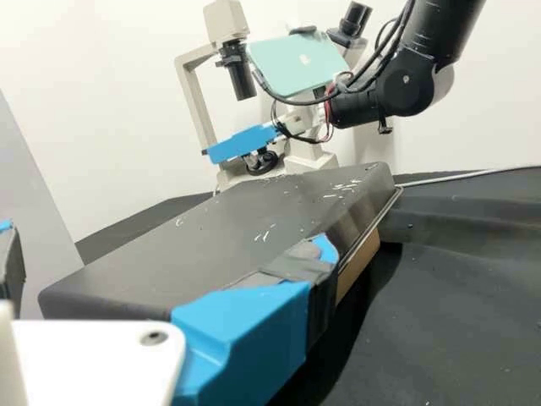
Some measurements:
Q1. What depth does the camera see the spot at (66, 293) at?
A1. 34.3 cm

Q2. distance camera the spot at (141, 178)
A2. 124.2 cm

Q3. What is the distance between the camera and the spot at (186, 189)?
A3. 122.9 cm

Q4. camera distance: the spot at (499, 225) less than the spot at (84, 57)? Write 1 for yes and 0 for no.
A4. 1

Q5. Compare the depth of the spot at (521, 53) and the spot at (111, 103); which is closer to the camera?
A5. the spot at (521, 53)

